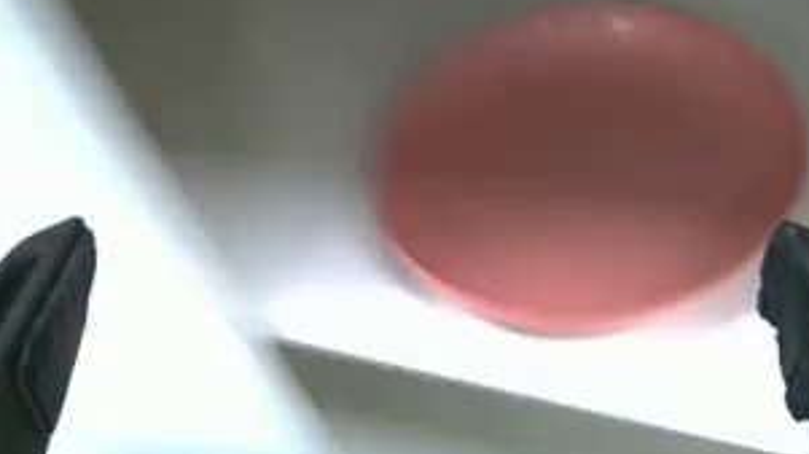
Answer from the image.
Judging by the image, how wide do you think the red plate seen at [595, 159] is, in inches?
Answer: My estimate is 6.4 in.
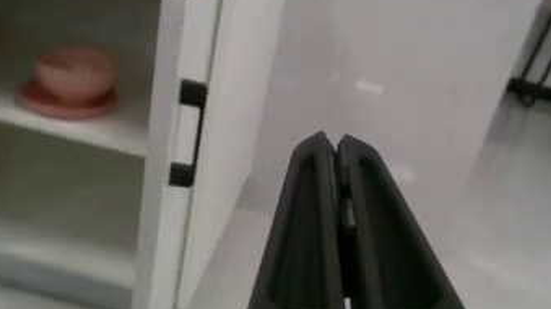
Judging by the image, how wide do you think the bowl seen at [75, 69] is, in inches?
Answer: My estimate is 5.5 in.
